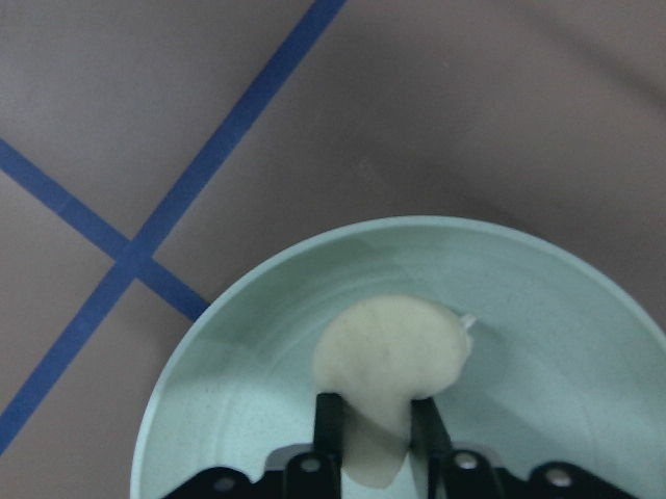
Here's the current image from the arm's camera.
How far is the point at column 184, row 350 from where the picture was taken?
16.2 centimetres
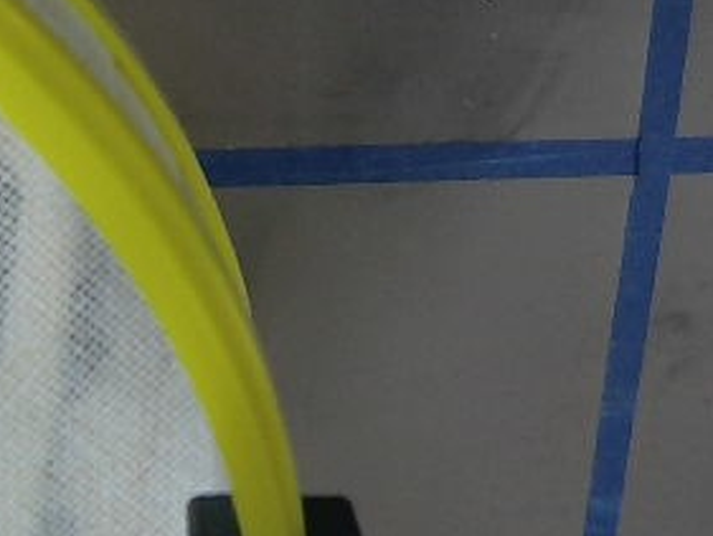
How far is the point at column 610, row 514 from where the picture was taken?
35.4 centimetres
